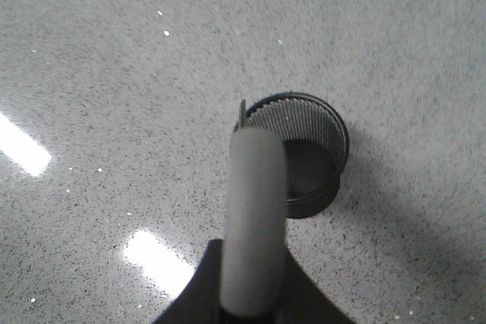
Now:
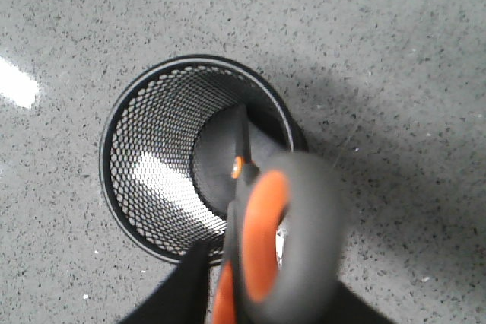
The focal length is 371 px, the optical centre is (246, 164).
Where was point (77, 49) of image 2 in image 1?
[185, 97]
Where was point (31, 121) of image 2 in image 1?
[143, 139]
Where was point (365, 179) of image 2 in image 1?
[376, 191]
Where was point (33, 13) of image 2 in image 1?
[157, 73]
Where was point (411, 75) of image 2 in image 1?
[406, 130]
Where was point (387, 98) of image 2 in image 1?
[391, 142]
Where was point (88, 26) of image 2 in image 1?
[195, 84]
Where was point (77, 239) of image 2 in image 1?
[164, 222]
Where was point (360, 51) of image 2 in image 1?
[374, 113]
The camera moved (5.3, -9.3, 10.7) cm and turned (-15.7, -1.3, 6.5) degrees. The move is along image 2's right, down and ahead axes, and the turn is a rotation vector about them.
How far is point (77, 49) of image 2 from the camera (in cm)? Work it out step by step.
Match in image 1: (185, 97)
Lens distortion: small
Corrected for the turn = (185, 97) rotated by (15.7, 1.3, -6.5) degrees = (175, -8)
Parallax in x = 175 - 77 = 98 px
Pixels from centre = 175 - 246 = -71 px
Depth = (focal length * move right - pixels from centre * move ahead) / parallax = (371 * 5.3 - (-71) * 10.7) / 98 = (1966.3 - (-759.7)) / 98 = 2726 / 98 = 27.8 cm
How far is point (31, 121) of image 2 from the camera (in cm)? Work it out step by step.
Match in image 1: (143, 139)
Lens distortion: small
Corrected for the turn = (143, 139) rotated by (15.7, 1.3, -6.5) degrees = (139, 45)
Parallax in x = 139 - 31 = 108 px
Pixels from centre = 139 - 246 = -107 px
Depth = (focal length * move right - pixels from centre * move ahead) / parallax = (371 * 5.3 - (-107) * 10.7) / 108 = (1966.3 - (-1144.9)) / 108 = 3111.2 / 108 = 28.8 cm
